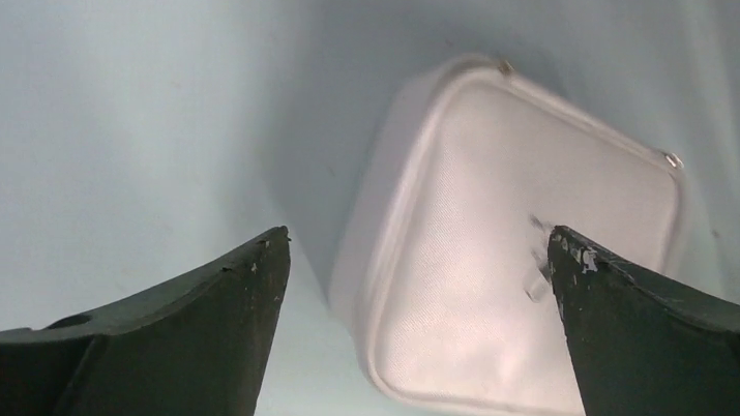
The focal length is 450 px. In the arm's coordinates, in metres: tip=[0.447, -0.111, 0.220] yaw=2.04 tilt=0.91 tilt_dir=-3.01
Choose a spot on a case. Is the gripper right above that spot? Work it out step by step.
Case: at (442, 297)
Going straight down, the gripper lands at: (311, 198)
Error right in the picture ≈ 0.068 m
Error up in the picture ≈ -0.061 m
Picture right, in the arm's axes = (cos(yaw), sin(yaw)) = (cos(2.04), sin(2.04)) = (-0.452, 0.892)
Picture up, in the arm's axes = (-sin(yaw), cos(yaw)) = (-0.892, -0.452)
Move = error right * picture right + error up * picture up = 0.068 * (-0.452, 0.892) + (-0.061) * (-0.892, -0.452) = (0.024, 0.088) m
New position = tip + move = (0.447, -0.111) + (0.024, 0.088) = (0.471, -0.023) m
Length of the move = sqrt(0.024^2 + 0.088^2) = 0.091 m
Lined up (within 0.02 m)? 0.091 >= 0.02, so no
